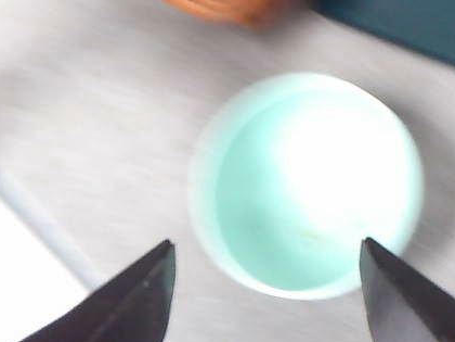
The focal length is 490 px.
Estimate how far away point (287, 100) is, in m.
0.292
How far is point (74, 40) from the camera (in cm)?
46.2
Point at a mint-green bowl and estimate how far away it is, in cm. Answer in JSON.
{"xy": [306, 168], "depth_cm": 32.1}
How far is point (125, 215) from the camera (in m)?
0.363
